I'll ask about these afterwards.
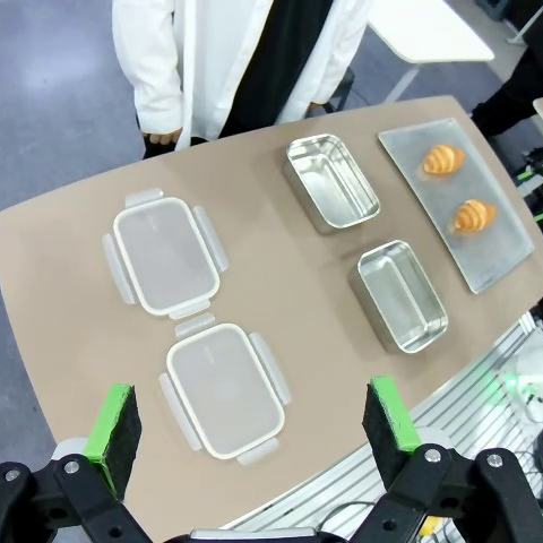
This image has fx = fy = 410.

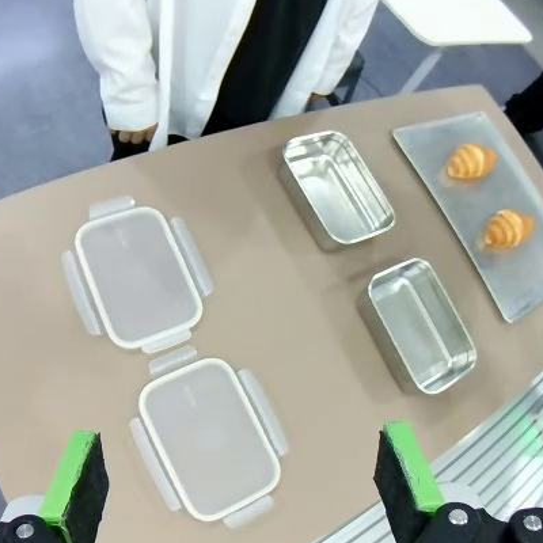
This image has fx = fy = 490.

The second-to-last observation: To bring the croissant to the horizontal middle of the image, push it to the left.
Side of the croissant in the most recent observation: right.
